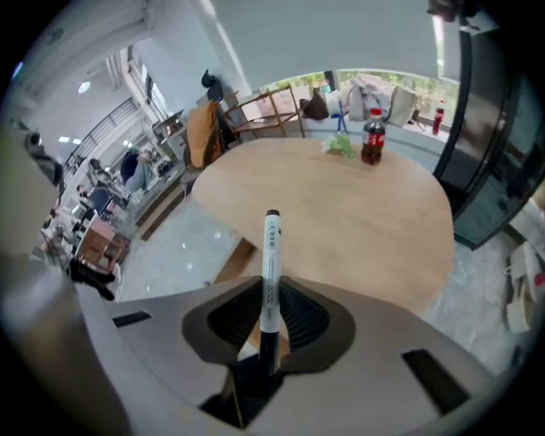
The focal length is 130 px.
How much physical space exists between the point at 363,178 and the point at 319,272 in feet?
0.91

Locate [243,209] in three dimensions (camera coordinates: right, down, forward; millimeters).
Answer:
(-85, -17, 367)

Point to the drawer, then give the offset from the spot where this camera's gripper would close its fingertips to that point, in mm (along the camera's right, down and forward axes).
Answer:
[238,256], offset (-98, 75, 268)

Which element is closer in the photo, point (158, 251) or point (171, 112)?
point (158, 251)

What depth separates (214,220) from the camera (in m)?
1.09

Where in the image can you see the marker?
[269, 261]

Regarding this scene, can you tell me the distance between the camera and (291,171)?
40.8 cm

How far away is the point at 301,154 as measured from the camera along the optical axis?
45.5 centimetres

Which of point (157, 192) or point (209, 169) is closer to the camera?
point (209, 169)

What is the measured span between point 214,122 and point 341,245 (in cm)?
100.7

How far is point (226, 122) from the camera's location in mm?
1100

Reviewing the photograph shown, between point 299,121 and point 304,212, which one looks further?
point 299,121

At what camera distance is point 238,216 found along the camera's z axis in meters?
0.35

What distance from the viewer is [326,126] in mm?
887

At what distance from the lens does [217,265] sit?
32.32 inches

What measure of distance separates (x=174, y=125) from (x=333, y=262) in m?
2.98

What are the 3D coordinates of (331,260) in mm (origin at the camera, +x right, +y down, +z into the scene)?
(107, 83, 218)

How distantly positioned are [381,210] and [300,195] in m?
0.20

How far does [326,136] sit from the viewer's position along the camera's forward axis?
959 millimetres
